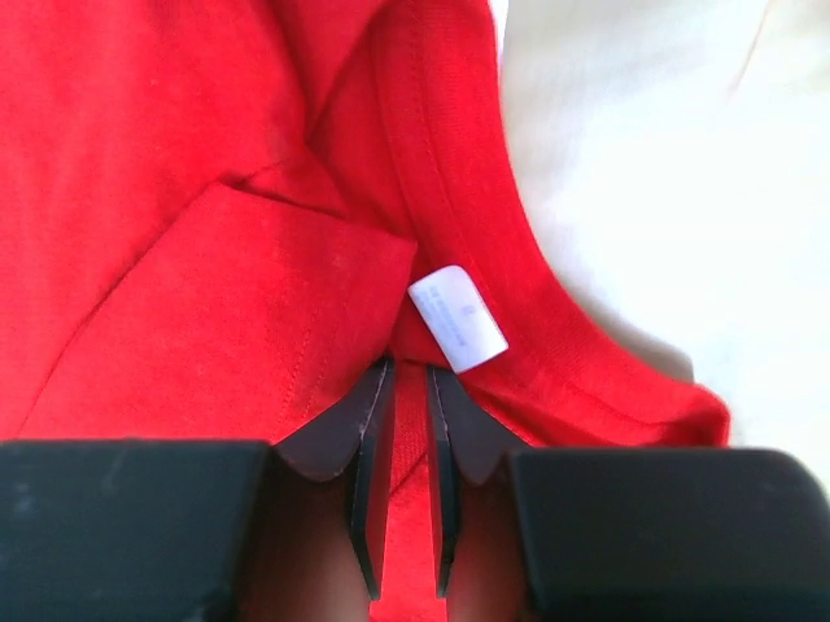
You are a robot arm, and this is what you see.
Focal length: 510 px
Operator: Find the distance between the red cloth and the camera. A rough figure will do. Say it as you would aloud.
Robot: thirteen centimetres
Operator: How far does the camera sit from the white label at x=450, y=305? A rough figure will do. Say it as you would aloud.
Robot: thirteen centimetres
